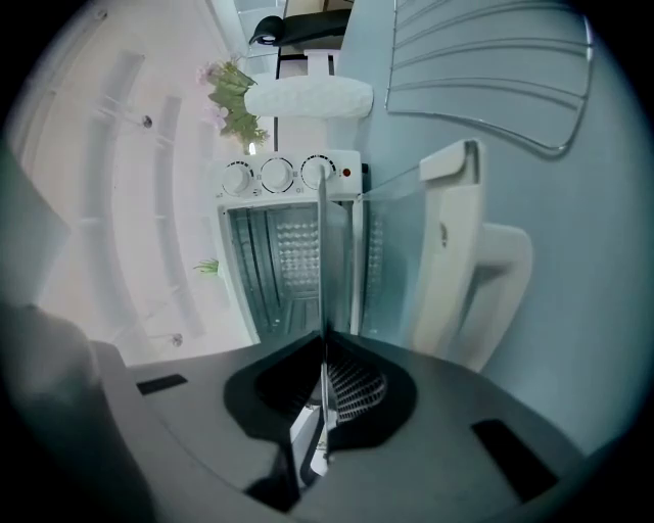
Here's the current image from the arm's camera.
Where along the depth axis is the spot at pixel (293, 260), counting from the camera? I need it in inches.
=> 19.6
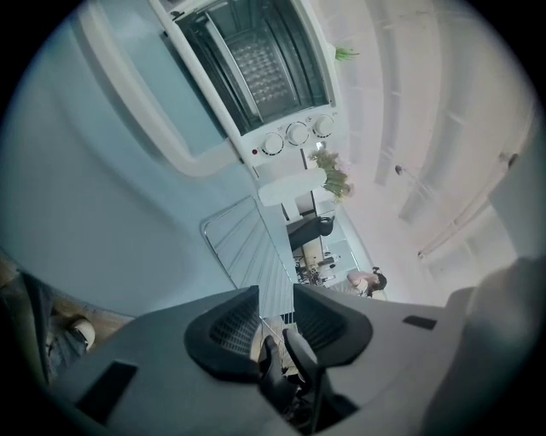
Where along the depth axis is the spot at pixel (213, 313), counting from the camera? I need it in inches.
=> 2.6
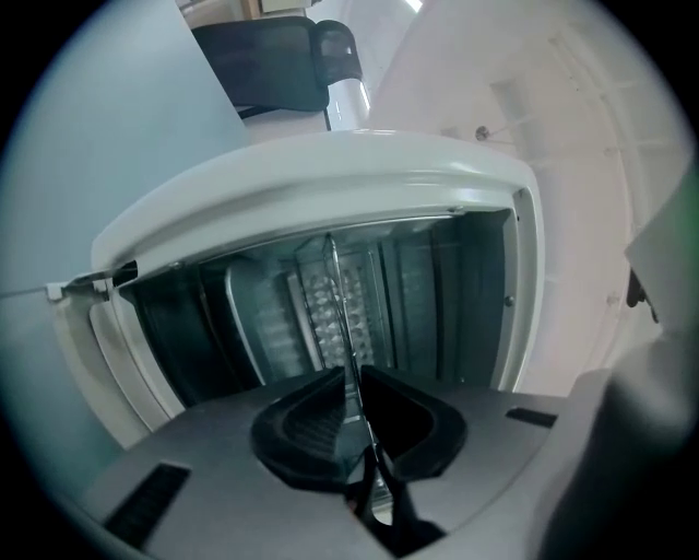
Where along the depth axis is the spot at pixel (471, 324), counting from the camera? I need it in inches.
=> 4.3
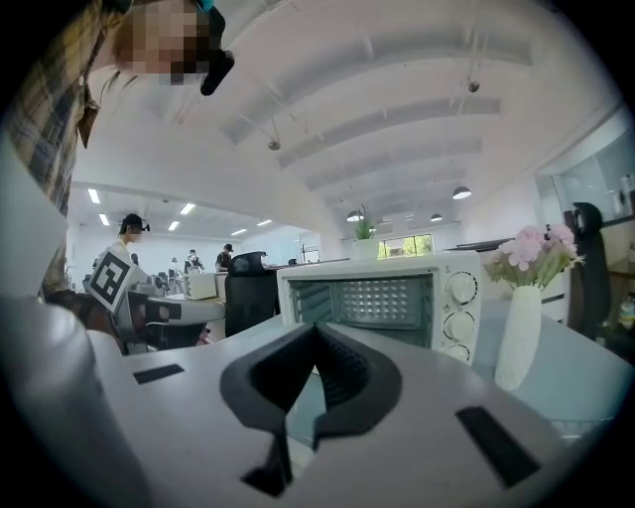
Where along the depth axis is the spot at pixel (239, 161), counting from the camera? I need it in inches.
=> 99.0
